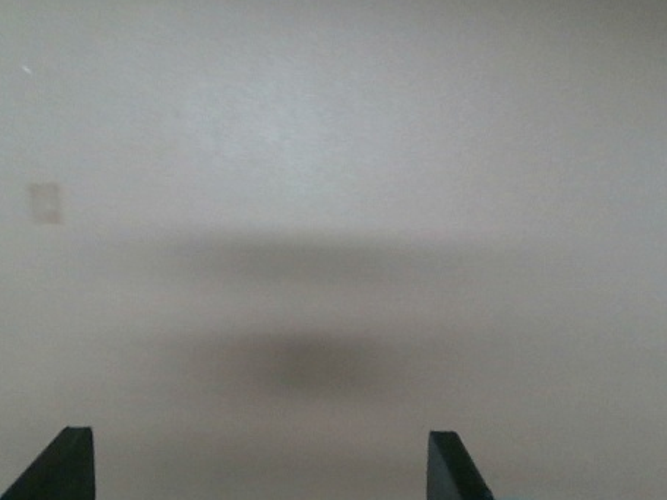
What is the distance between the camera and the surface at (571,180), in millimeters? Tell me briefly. Estimated at 407 millimeters.
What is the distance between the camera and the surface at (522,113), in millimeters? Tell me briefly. Depth: 398 millimeters.
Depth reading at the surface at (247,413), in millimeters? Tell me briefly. Roughly 416 millimeters.
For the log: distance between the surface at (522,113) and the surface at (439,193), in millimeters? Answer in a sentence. My estimate is 80 millimeters.
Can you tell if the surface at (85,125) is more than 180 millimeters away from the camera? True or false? true
